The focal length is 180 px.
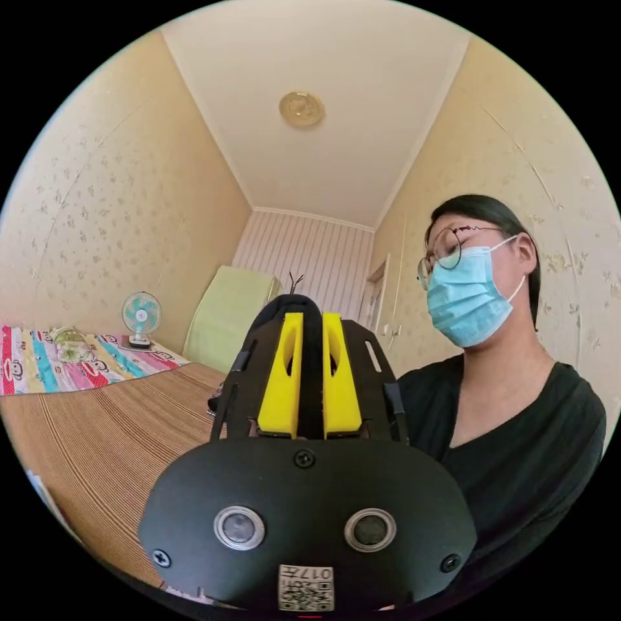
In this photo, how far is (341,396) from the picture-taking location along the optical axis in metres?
0.072

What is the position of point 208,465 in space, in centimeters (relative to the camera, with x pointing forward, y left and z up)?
(4.0, 3.3, -4.6)

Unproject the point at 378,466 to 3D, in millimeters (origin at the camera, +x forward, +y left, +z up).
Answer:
(43, -19, -45)

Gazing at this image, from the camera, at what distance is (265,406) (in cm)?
6.7

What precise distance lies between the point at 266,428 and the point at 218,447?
0.063 ft

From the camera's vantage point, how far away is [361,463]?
0.145ft

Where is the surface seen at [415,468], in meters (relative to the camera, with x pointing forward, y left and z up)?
(0.040, -0.032, -0.047)

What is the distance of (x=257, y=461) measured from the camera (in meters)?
0.044

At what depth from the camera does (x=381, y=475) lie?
0.040 metres

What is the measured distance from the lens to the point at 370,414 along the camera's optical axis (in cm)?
6.5

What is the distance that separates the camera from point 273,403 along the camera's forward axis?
0.222 ft

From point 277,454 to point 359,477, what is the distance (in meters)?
0.026

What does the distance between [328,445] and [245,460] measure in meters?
0.027

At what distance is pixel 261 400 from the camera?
69 mm

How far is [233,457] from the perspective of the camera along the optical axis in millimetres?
44
